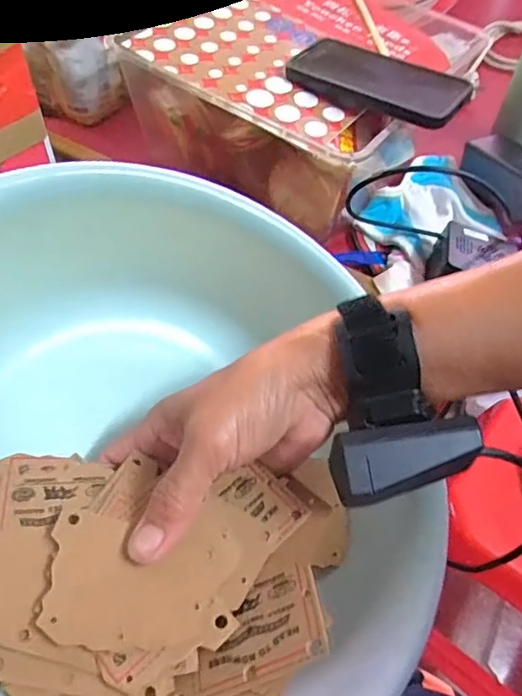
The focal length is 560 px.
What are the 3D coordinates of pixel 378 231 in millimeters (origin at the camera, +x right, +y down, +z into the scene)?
(129, -128, 615)

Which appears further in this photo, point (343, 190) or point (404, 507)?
point (343, 190)

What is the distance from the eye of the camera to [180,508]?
25.6 centimetres

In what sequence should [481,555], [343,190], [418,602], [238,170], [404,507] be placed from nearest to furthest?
[418,602], [404,507], [343,190], [238,170], [481,555]

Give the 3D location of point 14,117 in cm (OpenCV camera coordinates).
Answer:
(-20.8, -19.4, 47.2)

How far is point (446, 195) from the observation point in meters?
0.66

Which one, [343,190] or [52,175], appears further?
[343,190]

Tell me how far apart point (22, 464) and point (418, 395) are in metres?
0.20

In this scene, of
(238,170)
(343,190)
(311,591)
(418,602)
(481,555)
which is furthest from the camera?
(481,555)

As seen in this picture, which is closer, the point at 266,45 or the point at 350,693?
the point at 350,693

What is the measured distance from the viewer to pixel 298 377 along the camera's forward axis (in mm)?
266

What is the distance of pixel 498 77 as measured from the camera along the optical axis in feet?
2.80

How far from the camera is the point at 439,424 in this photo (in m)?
0.26

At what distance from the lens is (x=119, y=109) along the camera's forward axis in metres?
0.71

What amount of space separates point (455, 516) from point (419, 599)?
17.73 inches

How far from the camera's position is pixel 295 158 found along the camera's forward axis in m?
0.54

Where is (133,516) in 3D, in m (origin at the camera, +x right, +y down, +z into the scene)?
(-0.063, 0.083, 0.275)

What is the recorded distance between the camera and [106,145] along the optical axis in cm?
72.7

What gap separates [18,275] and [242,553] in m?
0.19

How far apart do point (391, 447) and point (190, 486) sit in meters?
0.10

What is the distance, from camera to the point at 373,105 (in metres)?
0.52

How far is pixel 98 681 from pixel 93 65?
0.65 m

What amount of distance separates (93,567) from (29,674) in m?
0.05
